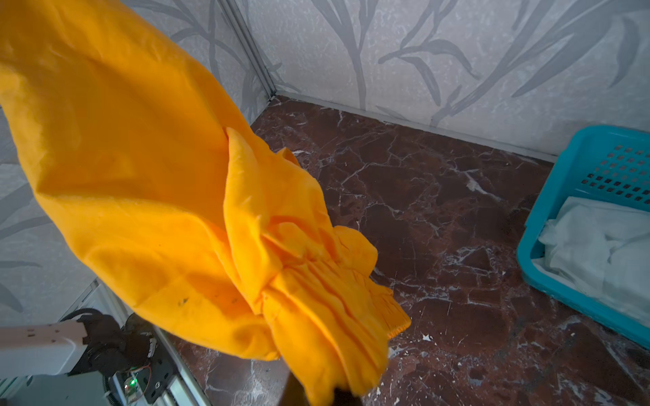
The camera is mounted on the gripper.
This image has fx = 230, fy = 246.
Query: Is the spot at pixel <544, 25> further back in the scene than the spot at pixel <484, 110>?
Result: No
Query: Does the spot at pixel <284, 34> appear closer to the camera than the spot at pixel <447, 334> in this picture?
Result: No
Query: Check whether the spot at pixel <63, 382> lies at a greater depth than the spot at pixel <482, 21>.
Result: Yes
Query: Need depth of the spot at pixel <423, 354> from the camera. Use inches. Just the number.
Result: 14.5
